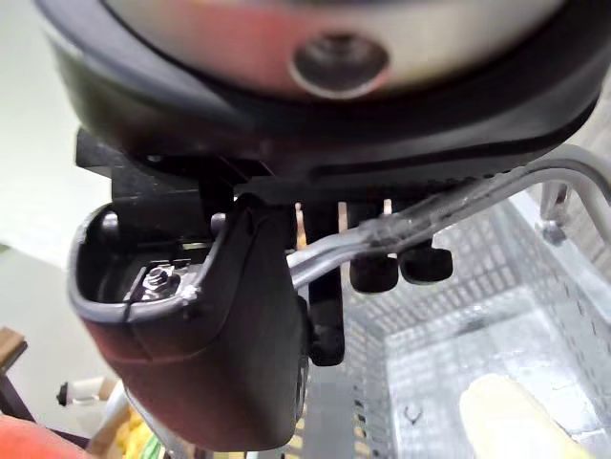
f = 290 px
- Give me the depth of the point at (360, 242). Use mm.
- ~113 millimetres
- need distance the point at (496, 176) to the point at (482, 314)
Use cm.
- ~32.8 centimetres
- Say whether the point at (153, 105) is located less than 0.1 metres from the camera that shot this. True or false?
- True
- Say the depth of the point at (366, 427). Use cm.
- ~32.1 centimetres
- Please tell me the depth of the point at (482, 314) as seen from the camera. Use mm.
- ~359 millimetres
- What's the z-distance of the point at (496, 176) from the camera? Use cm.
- ~9.5 centimetres
